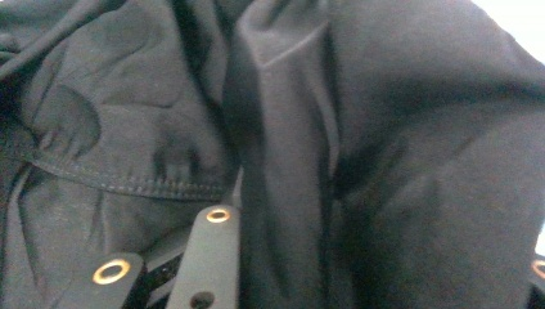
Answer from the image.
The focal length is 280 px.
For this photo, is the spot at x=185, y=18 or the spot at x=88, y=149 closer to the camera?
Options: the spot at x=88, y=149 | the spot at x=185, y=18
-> the spot at x=88, y=149
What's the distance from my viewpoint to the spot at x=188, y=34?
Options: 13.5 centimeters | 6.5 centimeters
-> 13.5 centimeters
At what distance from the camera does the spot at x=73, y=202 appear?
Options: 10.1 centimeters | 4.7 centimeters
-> 10.1 centimeters
